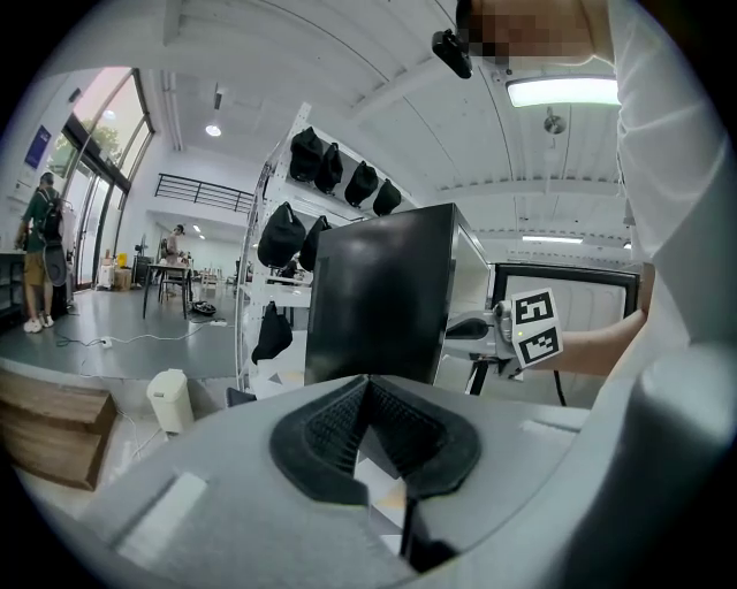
<question>distance from camera to pixel x=521, y=214 in meters?</question>
<answer>2.745</answer>
<question>Can you tell how far pixel x=344, y=146 is from the camera in meters?</question>
<answer>0.807</answer>
<question>Give me the range from the camera to pixel x=272, y=315. [meters]</question>
<answer>0.651</answer>
<question>Looking at this photo, is pixel x=423, y=189 or pixel x=336, y=142 farther from where the picture was taken?</question>
<answer>pixel x=423, y=189</answer>
<question>What depth would a depth sensor at the camera report for pixel x=527, y=305 in meters?</question>
<answer>0.191</answer>
<question>Please report the distance between the lens and pixel x=381, y=221. [meters]</question>
<answer>0.290</answer>
<question>What is the true 3D distance from pixel x=381, y=221 to pixel x=527, y=305 in meters?</question>
<answer>0.263</answer>
